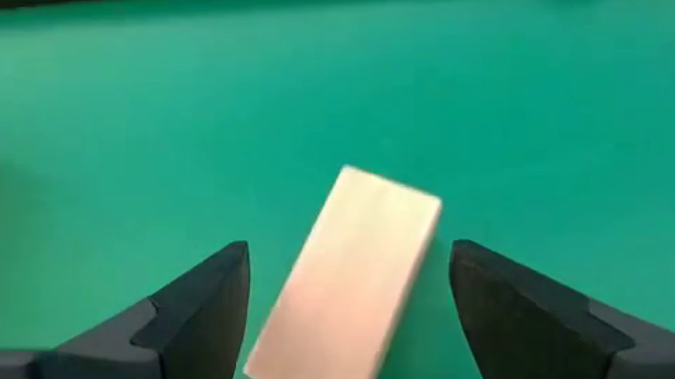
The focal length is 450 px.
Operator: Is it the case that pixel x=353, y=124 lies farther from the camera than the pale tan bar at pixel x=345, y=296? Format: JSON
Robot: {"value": true}
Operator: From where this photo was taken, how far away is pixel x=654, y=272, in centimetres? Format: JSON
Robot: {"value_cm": 13.0}
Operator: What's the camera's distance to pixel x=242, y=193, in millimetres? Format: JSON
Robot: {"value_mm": 151}
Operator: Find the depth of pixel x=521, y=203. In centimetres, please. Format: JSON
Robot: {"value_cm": 14.2}
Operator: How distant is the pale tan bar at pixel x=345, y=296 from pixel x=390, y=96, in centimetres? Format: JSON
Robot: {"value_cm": 8.4}
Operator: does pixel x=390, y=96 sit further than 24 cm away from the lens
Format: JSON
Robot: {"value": false}
